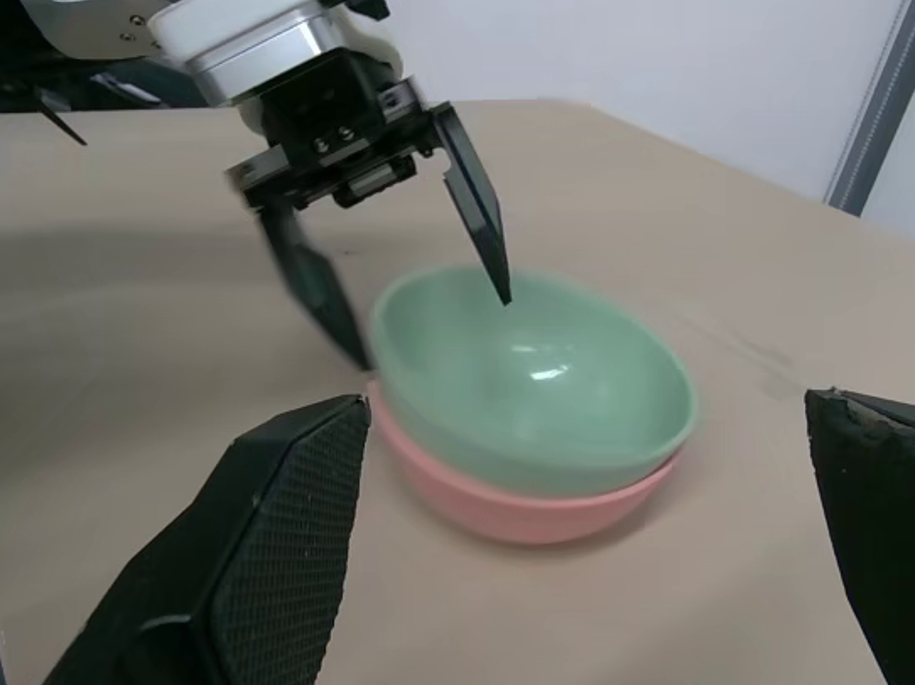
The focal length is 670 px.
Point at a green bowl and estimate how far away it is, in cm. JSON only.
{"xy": [527, 414], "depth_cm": 30.4}
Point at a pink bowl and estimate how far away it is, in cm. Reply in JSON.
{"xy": [490, 512], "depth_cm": 23.5}
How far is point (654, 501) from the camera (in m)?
0.278
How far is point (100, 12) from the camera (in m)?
0.241
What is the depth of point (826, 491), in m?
0.093
